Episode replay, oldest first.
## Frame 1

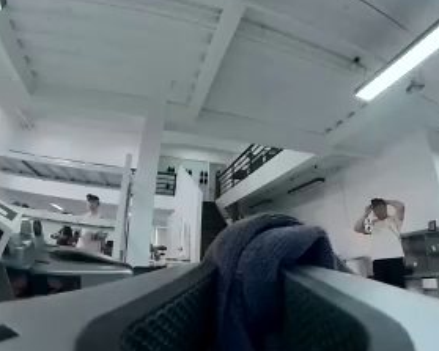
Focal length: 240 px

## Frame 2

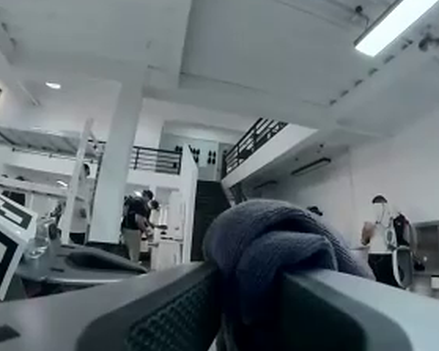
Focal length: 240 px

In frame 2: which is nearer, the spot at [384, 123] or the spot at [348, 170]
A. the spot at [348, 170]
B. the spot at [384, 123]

B. the spot at [384, 123]

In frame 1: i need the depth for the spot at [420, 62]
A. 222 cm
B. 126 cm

B. 126 cm

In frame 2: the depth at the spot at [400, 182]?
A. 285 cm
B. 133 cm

A. 285 cm

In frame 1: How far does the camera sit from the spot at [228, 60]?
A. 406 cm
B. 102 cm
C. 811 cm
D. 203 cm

D. 203 cm

